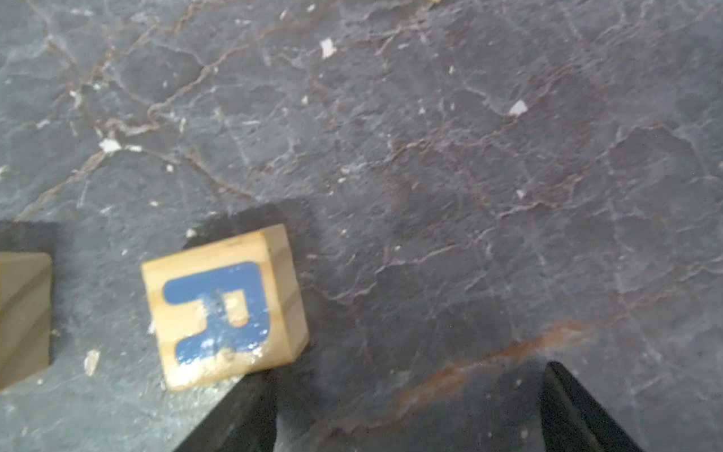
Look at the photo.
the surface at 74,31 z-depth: 11.1 cm
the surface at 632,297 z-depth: 9.3 cm
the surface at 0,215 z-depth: 11.9 cm
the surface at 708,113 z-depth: 8.6 cm
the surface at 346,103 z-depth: 10.1 cm
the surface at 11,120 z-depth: 11.6 cm
